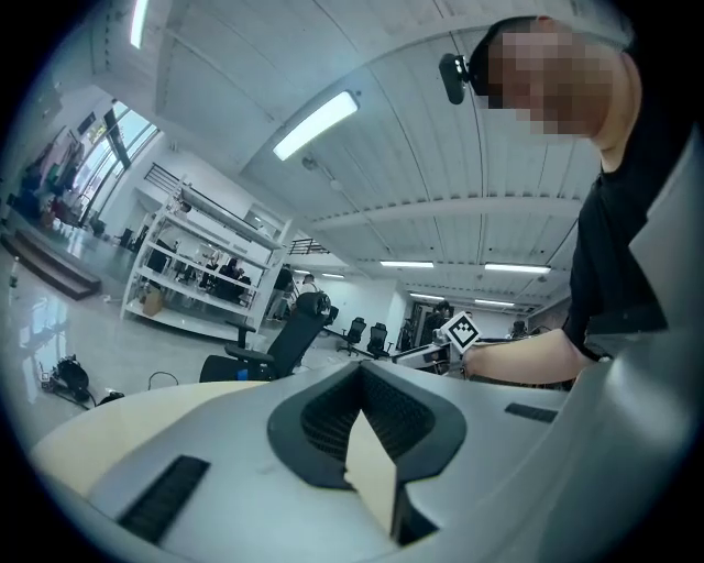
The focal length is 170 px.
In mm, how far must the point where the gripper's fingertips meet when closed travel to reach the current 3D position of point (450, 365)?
301

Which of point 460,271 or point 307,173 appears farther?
point 460,271

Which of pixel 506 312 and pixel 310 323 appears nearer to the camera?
pixel 310 323

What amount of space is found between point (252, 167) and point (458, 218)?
3559 millimetres

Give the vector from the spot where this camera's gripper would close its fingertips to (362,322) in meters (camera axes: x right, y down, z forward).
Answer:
(0.243, 1.266, 4.829)

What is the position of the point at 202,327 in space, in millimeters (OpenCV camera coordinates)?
(-2408, 762, 2048)

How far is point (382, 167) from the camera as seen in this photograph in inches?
74.43

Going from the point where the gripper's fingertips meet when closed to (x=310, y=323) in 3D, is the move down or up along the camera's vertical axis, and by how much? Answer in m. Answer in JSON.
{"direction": "down", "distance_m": 0.231}

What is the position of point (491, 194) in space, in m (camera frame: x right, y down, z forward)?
(1.754, -1.098, 1.628)

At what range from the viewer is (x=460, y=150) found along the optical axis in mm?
1304

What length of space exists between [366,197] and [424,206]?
90.9 centimetres

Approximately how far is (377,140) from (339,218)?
1.814m

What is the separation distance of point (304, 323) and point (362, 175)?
2.093 m

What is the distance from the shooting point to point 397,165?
1.787 metres

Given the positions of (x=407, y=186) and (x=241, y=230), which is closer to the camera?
(x=407, y=186)

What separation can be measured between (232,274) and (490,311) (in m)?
8.667

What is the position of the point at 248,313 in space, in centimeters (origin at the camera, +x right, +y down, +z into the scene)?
(-181.3, 59.1, 252.5)

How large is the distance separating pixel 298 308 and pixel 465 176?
2.312 meters

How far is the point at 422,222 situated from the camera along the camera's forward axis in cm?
268.1

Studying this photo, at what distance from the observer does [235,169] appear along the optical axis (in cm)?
225.4

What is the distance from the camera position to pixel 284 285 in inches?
177.66

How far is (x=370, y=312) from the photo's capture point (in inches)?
191.57

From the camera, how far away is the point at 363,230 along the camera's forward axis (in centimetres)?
347.7

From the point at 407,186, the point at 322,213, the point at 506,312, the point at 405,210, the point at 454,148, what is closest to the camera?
the point at 454,148

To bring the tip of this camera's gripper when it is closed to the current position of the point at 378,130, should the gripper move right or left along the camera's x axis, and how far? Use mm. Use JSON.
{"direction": "right", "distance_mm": 255}

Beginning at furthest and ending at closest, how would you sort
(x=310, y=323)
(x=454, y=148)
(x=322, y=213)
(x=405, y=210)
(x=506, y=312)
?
(x=506, y=312) > (x=322, y=213) > (x=405, y=210) > (x=454, y=148) > (x=310, y=323)

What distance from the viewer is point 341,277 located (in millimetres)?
5621
